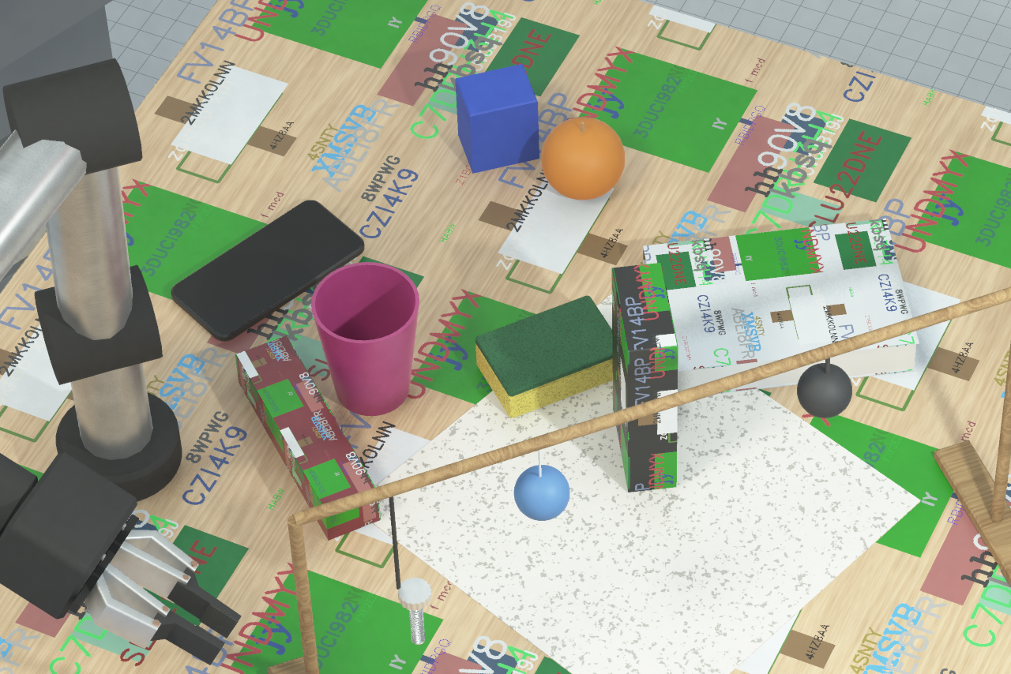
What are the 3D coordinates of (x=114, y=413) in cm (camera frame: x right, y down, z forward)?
(-30.1, 5.9, 283.2)

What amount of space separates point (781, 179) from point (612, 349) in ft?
0.983

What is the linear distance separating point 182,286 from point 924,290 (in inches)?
23.99

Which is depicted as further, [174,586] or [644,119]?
[644,119]

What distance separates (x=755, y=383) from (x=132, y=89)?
5.702 feet

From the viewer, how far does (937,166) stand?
10.178ft

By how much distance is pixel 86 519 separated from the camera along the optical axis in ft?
8.032

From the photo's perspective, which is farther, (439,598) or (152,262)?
(152,262)

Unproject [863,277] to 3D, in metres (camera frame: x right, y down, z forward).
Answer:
(0.290, -0.048, 2.976)

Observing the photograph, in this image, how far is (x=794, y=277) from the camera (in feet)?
9.770

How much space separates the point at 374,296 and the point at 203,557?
0.253 m

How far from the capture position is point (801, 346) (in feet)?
9.612

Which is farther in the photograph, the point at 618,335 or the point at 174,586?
the point at 618,335

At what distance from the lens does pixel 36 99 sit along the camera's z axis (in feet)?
8.303

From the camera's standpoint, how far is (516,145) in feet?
10.171

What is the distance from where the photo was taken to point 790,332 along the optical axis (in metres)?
2.939

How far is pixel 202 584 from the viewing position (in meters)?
2.835
